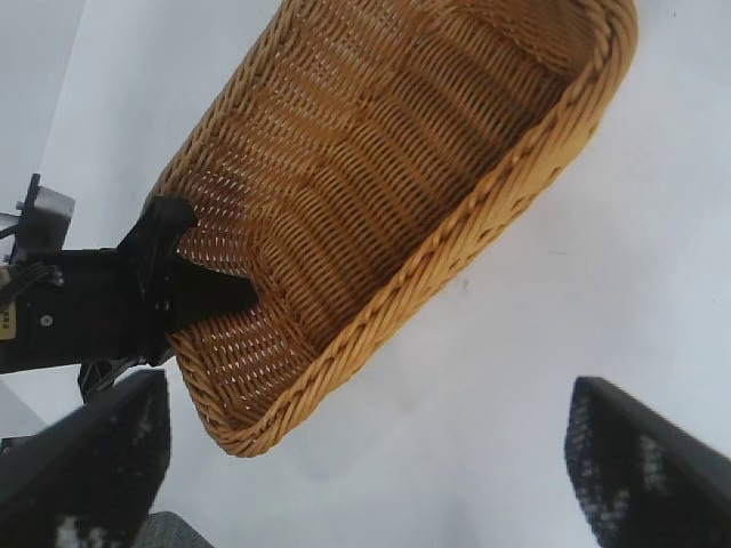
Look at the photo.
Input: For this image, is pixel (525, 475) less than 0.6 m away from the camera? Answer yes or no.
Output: Yes
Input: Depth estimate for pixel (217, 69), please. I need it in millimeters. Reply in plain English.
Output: In this image, the depth of pixel (217, 69) is roughly 493 mm.
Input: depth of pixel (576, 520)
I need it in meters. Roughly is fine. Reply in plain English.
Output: From the lens, pixel (576, 520) is about 0.27 m away.
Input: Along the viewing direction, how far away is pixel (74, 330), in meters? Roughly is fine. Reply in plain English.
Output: The depth of pixel (74, 330) is 0.29 m.
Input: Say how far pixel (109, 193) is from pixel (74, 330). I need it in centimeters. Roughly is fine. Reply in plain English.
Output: Straight-line distance, pixel (109, 193) to pixel (74, 330): 30 cm.
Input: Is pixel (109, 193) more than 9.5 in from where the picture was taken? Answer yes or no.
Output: Yes
